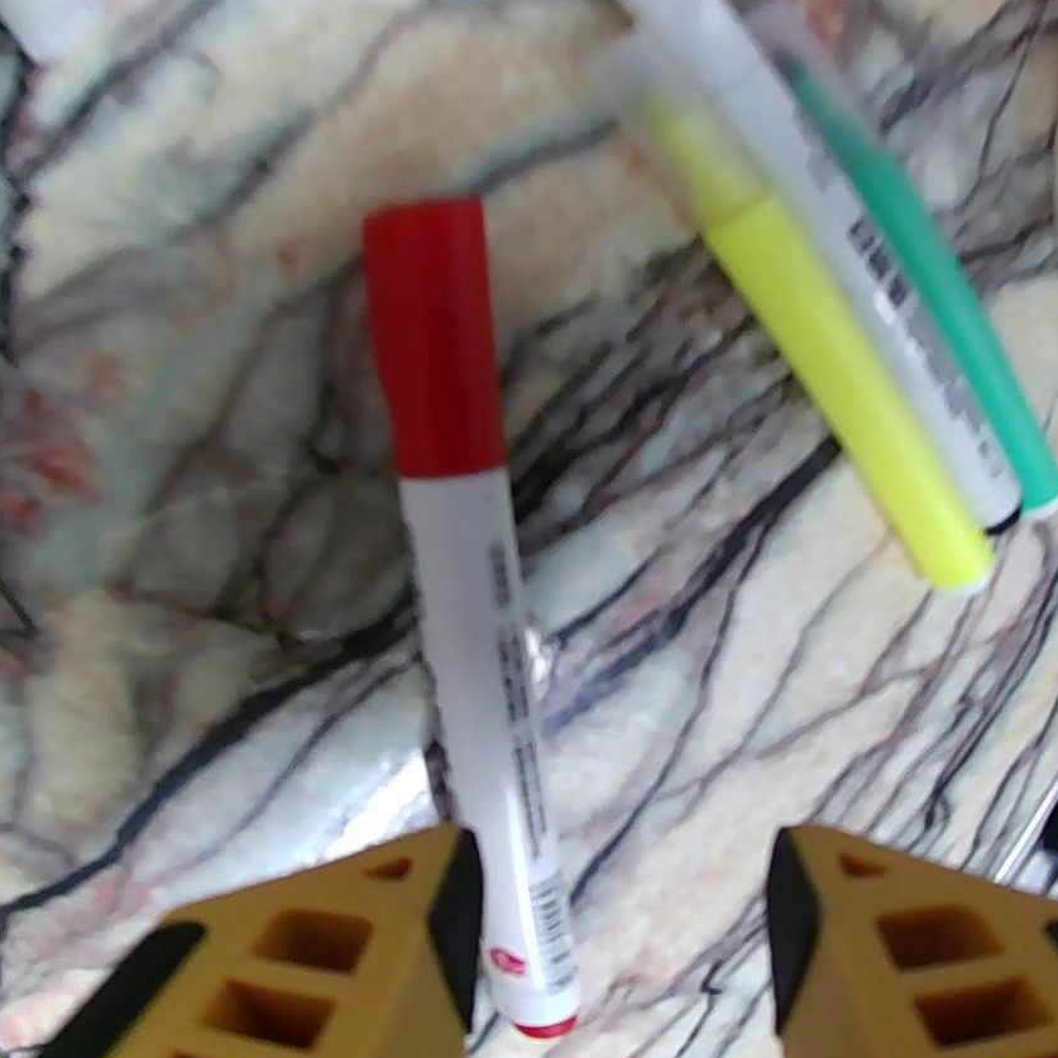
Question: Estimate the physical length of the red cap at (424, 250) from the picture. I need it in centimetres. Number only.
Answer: 3.7

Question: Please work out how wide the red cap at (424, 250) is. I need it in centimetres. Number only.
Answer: 1.7

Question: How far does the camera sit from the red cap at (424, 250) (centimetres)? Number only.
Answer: 10.8

